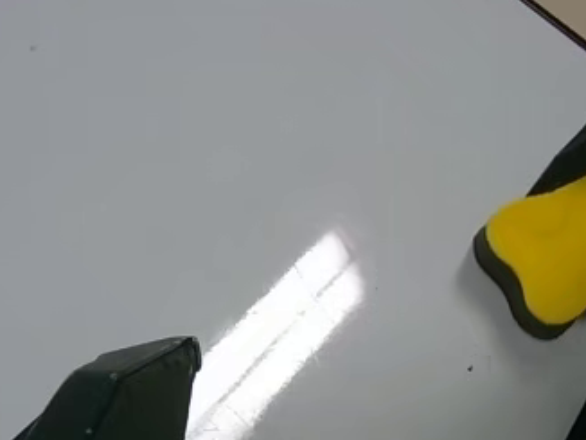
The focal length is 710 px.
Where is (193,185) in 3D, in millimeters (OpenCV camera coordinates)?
(-25, -8, 185)

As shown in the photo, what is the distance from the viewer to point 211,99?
0.201 metres

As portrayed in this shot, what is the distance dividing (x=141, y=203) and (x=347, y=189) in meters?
0.054

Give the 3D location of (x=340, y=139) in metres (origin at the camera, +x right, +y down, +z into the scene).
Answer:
(0.014, -0.022, 0.203)

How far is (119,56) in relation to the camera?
0.202 meters

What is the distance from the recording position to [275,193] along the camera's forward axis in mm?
189

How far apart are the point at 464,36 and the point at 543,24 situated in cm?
3.9

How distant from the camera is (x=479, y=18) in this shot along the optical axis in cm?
25.2

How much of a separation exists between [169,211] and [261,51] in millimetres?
62

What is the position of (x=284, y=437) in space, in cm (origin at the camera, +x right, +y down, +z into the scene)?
(-0.2, 4.8, 15.3)

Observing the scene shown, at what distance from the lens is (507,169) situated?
212 millimetres

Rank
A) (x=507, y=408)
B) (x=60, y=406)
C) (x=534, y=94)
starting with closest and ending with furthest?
1. (x=60, y=406)
2. (x=507, y=408)
3. (x=534, y=94)

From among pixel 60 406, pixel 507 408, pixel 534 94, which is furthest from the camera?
pixel 534 94

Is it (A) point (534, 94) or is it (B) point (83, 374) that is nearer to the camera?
(B) point (83, 374)

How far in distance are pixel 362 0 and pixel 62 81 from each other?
0.328 feet

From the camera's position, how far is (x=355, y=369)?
0.167 m

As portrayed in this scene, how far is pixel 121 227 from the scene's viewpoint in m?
0.174

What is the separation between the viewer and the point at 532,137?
22.2 cm

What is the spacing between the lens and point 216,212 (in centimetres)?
18.2

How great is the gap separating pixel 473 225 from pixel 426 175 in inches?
0.78

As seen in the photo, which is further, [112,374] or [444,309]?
[444,309]

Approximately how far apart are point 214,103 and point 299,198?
0.117 ft
